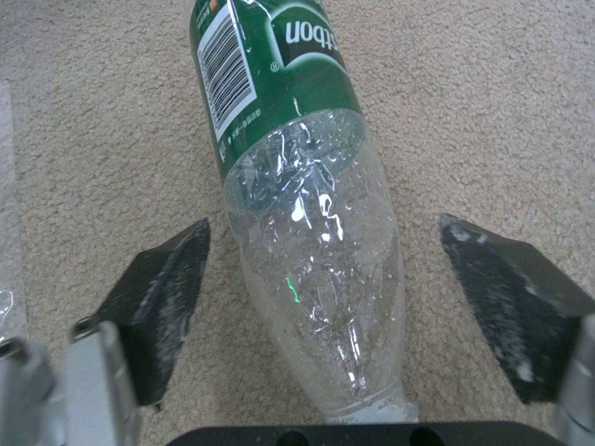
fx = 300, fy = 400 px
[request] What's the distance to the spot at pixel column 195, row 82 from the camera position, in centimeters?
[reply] Approx. 18.5 cm
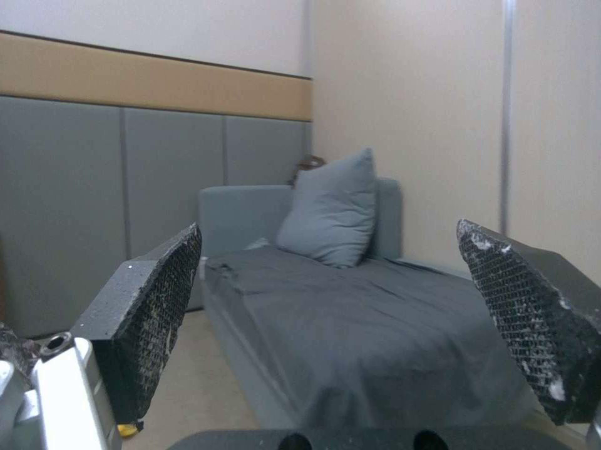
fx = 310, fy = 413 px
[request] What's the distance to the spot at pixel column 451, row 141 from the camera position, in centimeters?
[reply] Approx. 101.2 cm
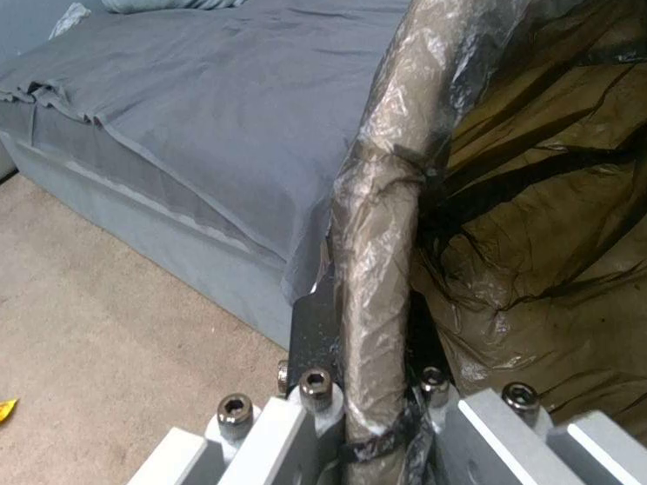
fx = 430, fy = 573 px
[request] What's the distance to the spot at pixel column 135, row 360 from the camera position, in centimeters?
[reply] Approx. 71.5 cm
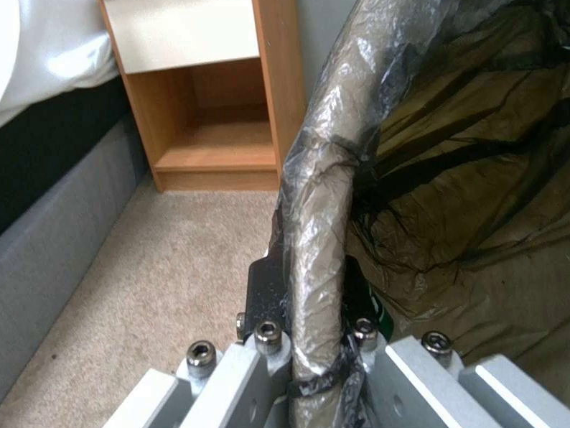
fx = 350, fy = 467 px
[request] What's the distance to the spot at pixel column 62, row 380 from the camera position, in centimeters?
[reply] Approx. 56.5 cm
